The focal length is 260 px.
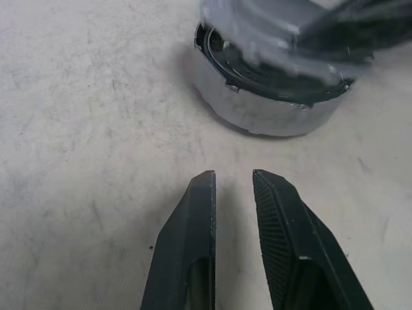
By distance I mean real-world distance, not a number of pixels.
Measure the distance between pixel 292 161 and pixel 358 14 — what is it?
6.6 centimetres

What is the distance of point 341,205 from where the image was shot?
113mm

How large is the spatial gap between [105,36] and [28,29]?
0.046 meters

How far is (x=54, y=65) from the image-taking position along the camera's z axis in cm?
13.8

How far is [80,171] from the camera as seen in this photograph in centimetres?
10.6

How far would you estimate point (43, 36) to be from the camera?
151 mm

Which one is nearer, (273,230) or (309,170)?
(273,230)

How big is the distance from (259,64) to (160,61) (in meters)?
0.061

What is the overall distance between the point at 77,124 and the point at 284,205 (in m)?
0.098

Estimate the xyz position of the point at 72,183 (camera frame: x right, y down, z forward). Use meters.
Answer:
(-0.054, 0.011, 0.102)

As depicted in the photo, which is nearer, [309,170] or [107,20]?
[309,170]

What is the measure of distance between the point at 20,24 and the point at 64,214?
13.5 centimetres

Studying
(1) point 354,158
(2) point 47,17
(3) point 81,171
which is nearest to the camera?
(3) point 81,171

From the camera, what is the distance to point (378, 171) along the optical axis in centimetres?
12.7

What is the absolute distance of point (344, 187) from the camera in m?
0.119

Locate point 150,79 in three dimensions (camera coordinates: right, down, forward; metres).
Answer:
(-0.031, -0.042, 0.140)

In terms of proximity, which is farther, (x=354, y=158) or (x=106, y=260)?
(x=354, y=158)

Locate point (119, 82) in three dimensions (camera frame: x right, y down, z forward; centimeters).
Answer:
(-4.6, -4.0, 13.6)

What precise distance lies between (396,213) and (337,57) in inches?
2.98

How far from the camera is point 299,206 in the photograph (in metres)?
0.071

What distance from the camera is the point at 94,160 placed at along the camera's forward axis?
0.109 metres

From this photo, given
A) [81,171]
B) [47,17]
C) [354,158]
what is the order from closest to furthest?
[81,171] < [354,158] < [47,17]

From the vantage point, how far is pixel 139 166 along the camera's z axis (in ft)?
0.362
